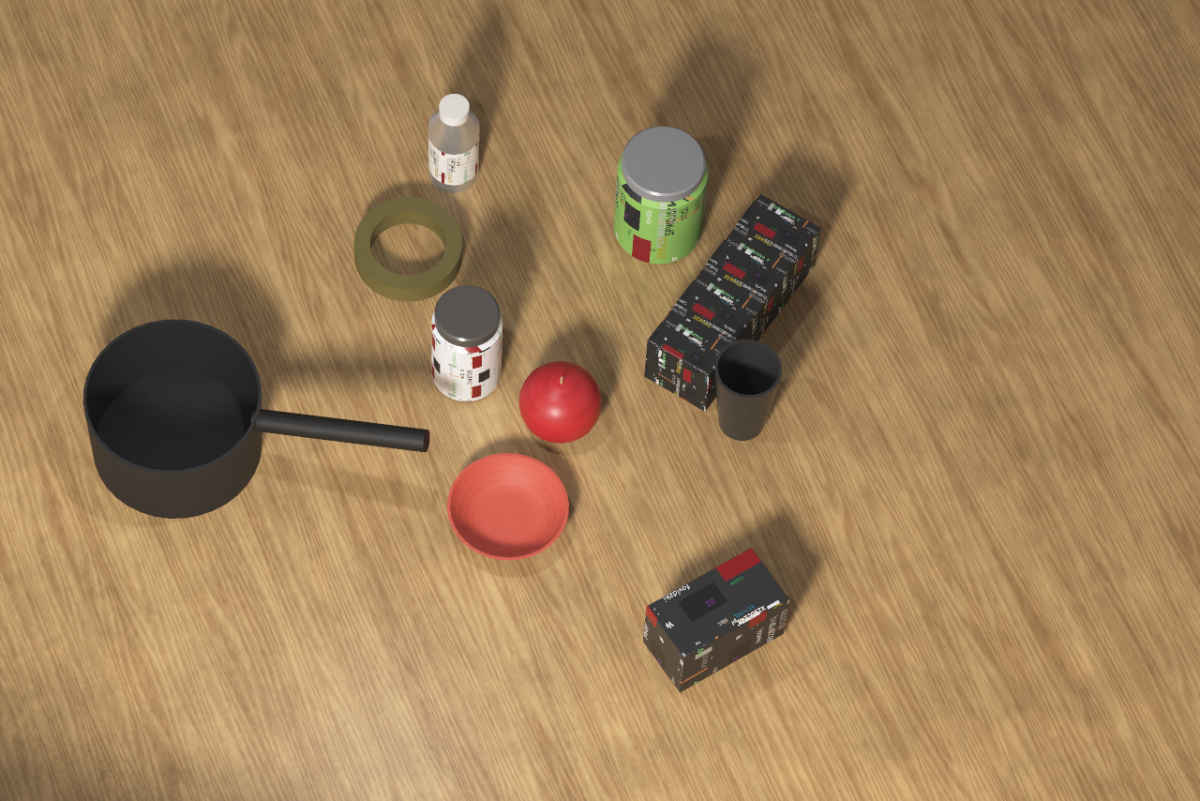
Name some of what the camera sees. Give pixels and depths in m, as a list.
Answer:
- jar (466,343): 4.065 m

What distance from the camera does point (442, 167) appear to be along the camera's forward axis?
4.246 m

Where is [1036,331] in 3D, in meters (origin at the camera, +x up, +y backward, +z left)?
(0.069, -4.226, -0.435)

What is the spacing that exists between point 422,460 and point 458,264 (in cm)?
21.8

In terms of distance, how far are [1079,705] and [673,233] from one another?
62.0 centimetres

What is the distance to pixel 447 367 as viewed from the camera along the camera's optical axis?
410.8 centimetres

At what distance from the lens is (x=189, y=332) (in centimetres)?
410.0

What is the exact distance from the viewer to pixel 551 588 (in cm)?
406.3

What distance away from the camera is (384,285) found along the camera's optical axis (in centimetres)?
419.9

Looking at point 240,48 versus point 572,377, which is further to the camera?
point 240,48

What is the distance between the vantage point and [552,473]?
409.4 cm

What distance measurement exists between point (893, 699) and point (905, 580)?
12.8cm

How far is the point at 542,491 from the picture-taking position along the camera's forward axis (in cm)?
410.3

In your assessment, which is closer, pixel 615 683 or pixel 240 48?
pixel 615 683

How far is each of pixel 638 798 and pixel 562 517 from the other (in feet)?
0.967

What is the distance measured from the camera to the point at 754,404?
4.075 metres

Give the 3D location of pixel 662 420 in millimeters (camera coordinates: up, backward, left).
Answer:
(-20, -4160, -61)
